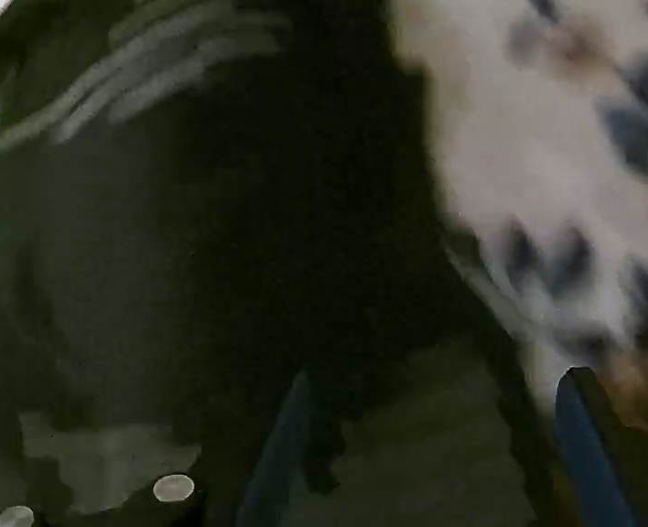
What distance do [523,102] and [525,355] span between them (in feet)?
0.348

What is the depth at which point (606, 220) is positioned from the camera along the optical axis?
205mm

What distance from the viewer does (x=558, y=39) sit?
20.7 cm

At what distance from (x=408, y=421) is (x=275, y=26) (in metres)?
0.192

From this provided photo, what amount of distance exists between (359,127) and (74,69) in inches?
8.18

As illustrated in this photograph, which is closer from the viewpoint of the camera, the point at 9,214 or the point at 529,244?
the point at 529,244

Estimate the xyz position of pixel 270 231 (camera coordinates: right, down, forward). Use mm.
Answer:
(-24, -14, 253)

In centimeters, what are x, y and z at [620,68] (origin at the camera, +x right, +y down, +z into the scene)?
(11.8, -8.0, 19.8)

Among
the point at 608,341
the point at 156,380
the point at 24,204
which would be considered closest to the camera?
the point at 608,341

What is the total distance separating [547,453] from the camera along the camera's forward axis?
0.214 metres

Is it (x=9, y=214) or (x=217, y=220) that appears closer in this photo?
(x=217, y=220)

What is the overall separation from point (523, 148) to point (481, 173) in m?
0.020

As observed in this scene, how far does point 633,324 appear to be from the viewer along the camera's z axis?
0.670 feet

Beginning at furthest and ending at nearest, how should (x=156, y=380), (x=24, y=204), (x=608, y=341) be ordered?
1. (x=24, y=204)
2. (x=156, y=380)
3. (x=608, y=341)

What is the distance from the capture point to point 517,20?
215 mm

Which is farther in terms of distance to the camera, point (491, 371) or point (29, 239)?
point (29, 239)

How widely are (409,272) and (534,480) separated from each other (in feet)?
0.342

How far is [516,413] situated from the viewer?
0.727 ft

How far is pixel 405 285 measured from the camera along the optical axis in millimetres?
239

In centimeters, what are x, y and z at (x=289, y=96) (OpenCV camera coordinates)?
(-1.7, -7.6, 25.4)

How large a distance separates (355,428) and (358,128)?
0.429ft

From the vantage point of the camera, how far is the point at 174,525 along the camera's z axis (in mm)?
72

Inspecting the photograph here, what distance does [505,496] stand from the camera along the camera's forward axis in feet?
0.707
